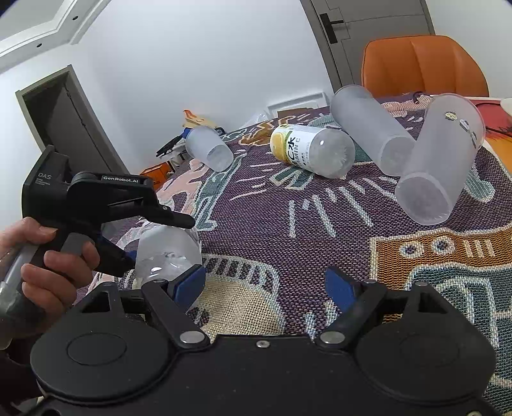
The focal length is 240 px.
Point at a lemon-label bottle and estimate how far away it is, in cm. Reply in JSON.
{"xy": [310, 150], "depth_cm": 27.4}
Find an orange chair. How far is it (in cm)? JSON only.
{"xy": [425, 64], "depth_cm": 54.5}
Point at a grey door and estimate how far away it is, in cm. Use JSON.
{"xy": [367, 22], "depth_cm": 109.8}
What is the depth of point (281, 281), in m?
0.206
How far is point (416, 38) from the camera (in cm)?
53.7
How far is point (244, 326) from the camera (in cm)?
18.0
